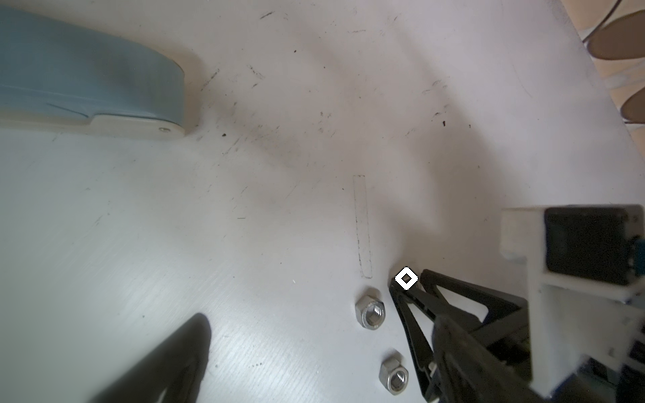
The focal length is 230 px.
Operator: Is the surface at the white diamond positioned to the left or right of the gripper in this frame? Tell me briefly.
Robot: Right for the surface at the white diamond.
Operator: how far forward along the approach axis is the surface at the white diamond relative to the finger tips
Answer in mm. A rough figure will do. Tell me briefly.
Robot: 102 millimeters forward.
